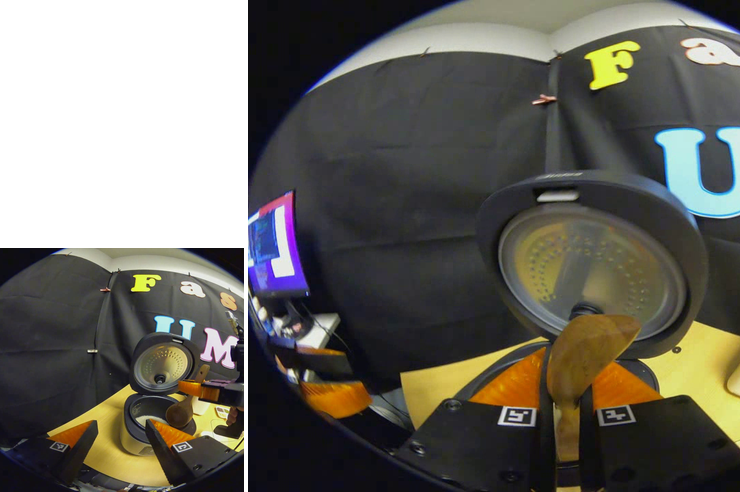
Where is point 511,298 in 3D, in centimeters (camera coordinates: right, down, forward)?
(2.1, 8.0, 29.2)

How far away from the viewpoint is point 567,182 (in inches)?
5.28

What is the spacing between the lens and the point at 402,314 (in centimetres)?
92.6

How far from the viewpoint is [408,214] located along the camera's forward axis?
907 mm

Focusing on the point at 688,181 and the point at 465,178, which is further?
the point at 465,178

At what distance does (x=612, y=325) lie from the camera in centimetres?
8.3

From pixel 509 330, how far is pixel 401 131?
125.6 centimetres

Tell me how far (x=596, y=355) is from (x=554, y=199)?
4.60 inches

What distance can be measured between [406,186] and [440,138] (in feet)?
0.96

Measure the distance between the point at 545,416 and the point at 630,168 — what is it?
33.07 inches

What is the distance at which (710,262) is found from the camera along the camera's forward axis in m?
0.40

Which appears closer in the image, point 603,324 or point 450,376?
point 603,324

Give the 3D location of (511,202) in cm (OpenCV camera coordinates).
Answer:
(1.3, -3.9, 17.4)

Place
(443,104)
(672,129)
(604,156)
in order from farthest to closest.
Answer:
1. (443,104)
2. (604,156)
3. (672,129)

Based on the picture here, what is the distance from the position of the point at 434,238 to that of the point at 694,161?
1.03m

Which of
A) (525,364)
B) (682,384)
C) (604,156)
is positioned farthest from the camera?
(604,156)

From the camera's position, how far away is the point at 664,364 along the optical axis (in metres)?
0.32

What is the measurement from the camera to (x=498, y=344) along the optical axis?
1.09m

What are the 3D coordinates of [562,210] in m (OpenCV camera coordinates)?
(0.050, -0.030, 0.154)

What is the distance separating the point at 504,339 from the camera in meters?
1.10

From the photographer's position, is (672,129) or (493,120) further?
(493,120)

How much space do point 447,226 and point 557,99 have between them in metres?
0.92

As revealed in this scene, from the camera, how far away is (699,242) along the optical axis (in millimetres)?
98
